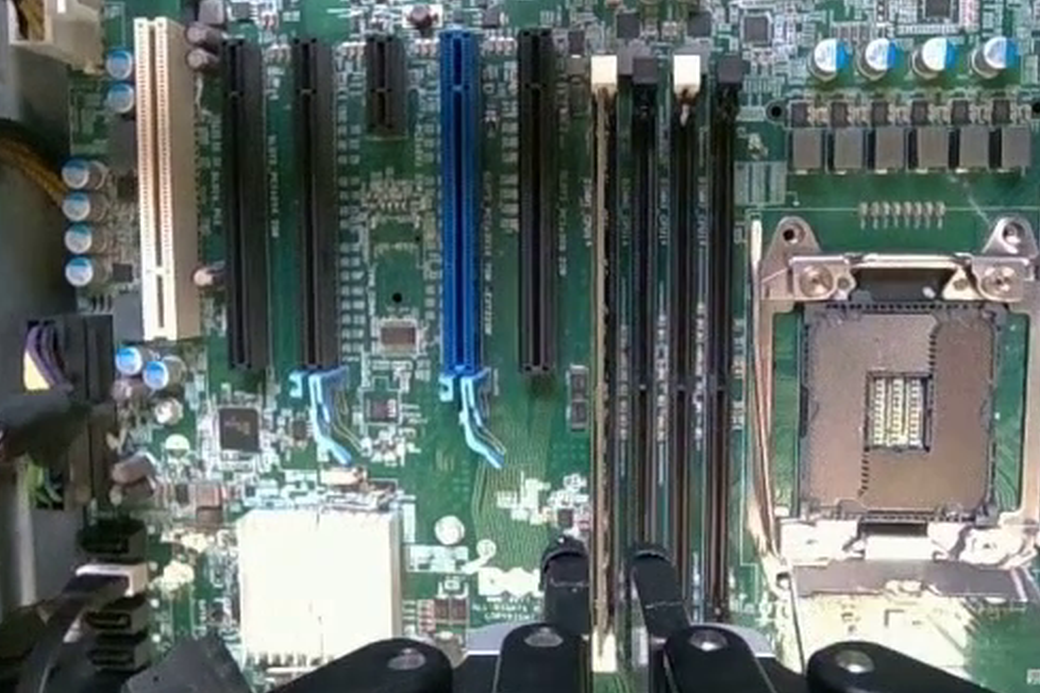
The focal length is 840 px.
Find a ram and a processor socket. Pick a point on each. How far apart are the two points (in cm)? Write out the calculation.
Ram: at (602, 349), depth ~ 22.6 cm
Processor socket: at (898, 390), depth ~ 22.2 cm
Gap across the image ~ 7.9 cm
Depth gap = 22.6 - 22.2 = 0.4 cm
Straight-line distance = sqrt(gap across the image**2 + depth gap**2) = sqrt(7.9**2 + 0.4**2) = 7.9 cm
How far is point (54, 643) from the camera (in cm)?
21.6
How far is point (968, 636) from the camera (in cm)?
22.6
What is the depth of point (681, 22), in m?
0.222
